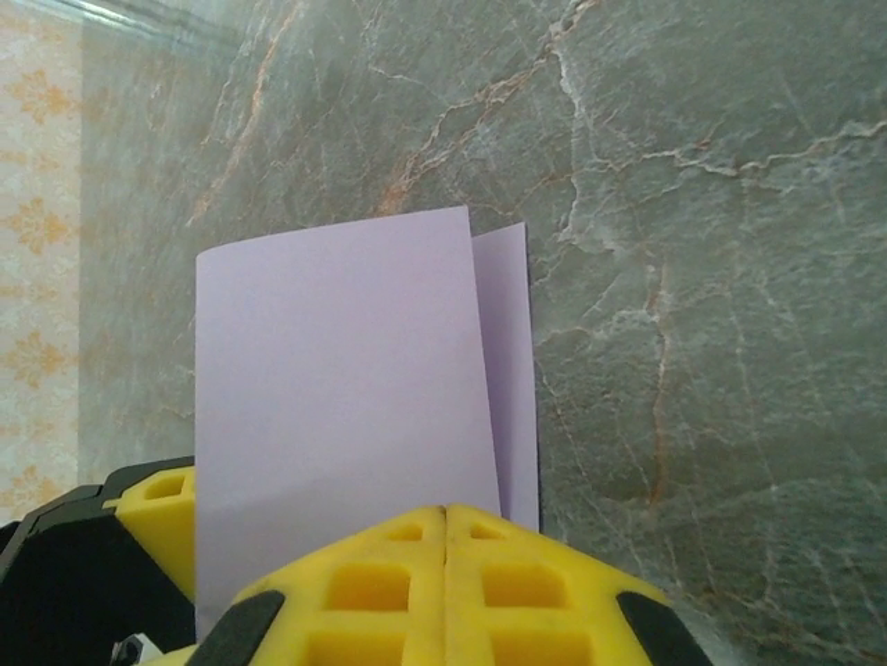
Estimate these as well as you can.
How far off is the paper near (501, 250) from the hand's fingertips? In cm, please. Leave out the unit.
6.0
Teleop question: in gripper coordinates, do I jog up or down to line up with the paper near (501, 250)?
up
